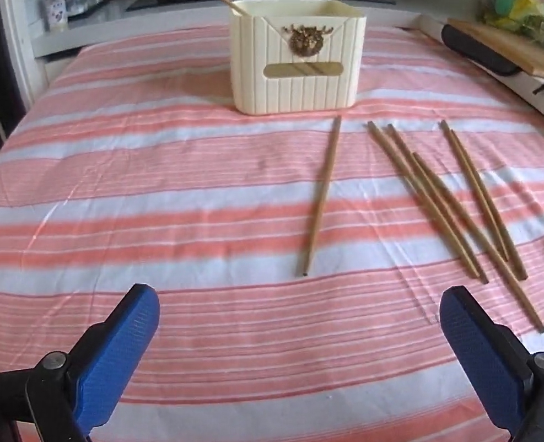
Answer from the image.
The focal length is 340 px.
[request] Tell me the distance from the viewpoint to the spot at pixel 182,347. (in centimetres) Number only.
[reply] 20.4
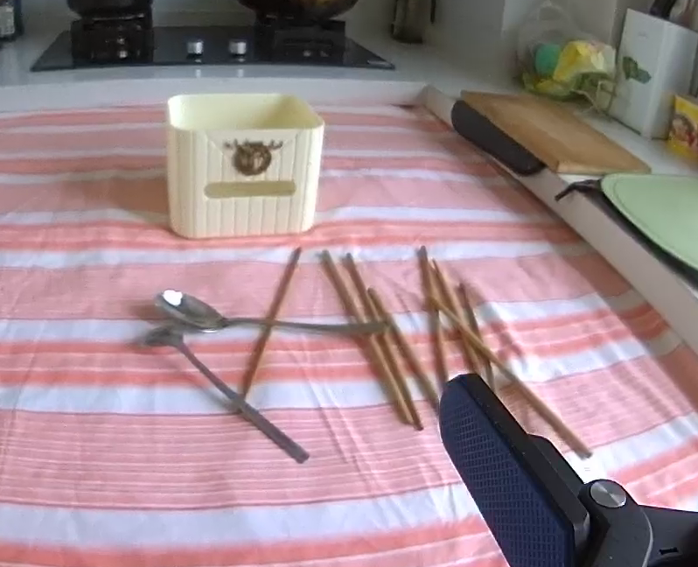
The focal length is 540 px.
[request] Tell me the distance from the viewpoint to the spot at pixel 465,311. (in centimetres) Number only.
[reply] 52.9
